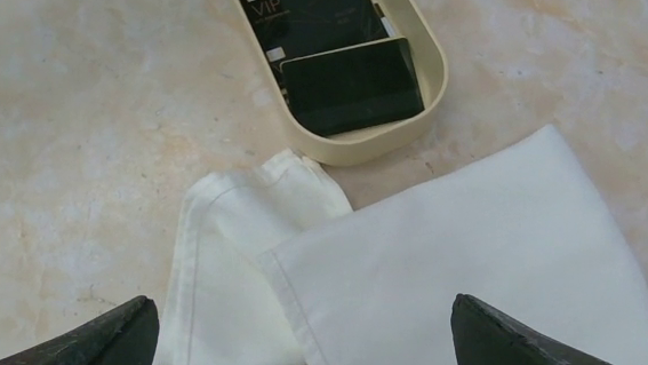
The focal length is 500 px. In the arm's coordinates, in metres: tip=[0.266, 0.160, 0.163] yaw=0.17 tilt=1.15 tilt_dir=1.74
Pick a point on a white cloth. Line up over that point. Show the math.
White cloth: pixel (500, 233)
Going straight down, the gripper lands at: (308, 341)
Error right in the picture ≈ 0.106 m
Error up in the picture ≈ 0.059 m
Picture right, in the arm's axes = (cos(yaw), sin(yaw)) = (cos(0.17), sin(0.17)) = (0.986, 0.169)
Picture up, in the arm's axes = (-sin(yaw), cos(yaw)) = (-0.169, 0.986)
Move = error right × picture right + error up × picture up = 0.106 × (0.986, 0.169) + 0.059 × (-0.169, 0.986) = (0.095, 0.076) m
Target = tip + move = (0.266, 0.160) + (0.095, 0.076) = (0.361, 0.236) m
Distance to move = √(0.095² + 0.076²) = 0.122 m
Lined up before the move (within 0.02 m)? 0.122 ≥ 0.02, so no
